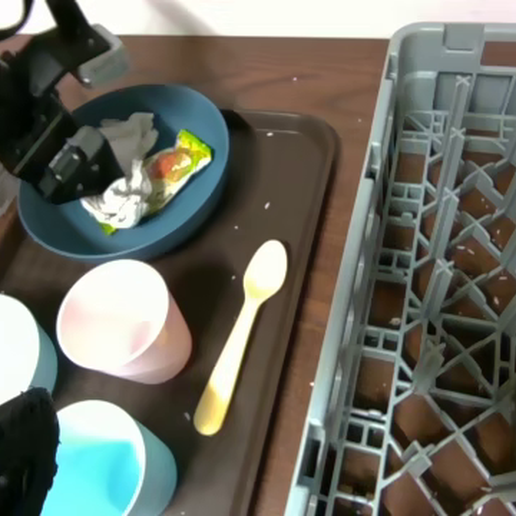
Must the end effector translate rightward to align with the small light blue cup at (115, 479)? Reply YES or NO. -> NO
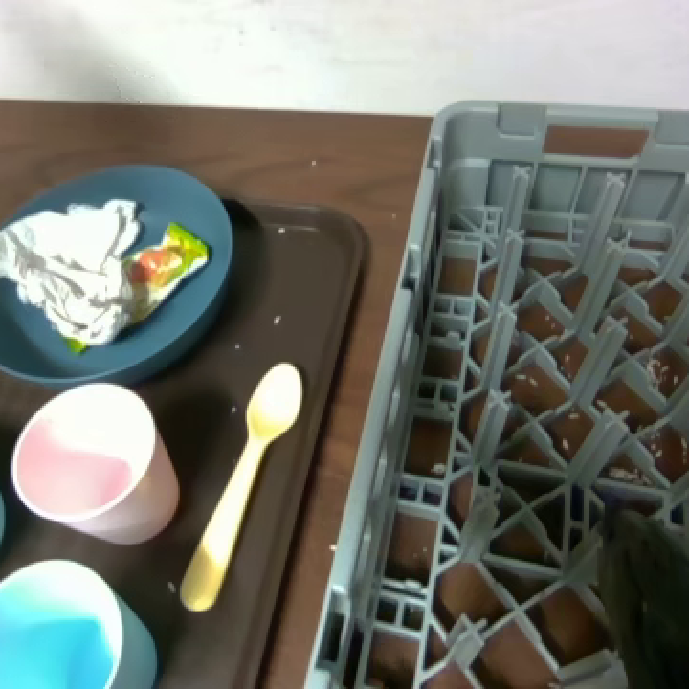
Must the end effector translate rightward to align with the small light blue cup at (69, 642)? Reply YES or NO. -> NO
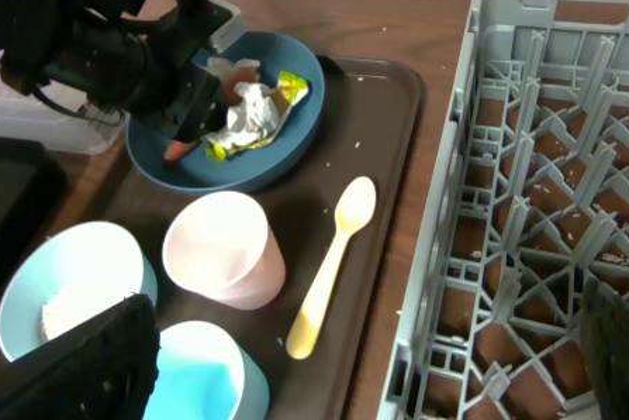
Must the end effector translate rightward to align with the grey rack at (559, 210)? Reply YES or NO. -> YES
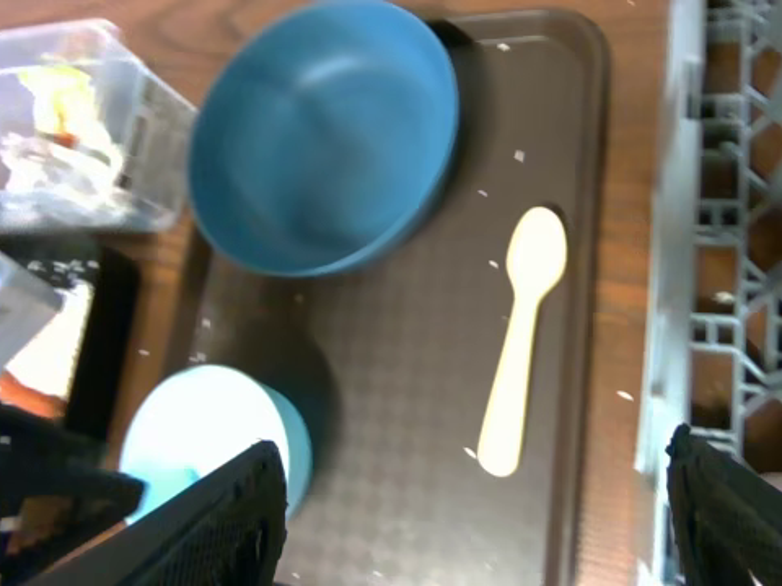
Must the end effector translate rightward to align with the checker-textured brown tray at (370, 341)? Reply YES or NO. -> NO
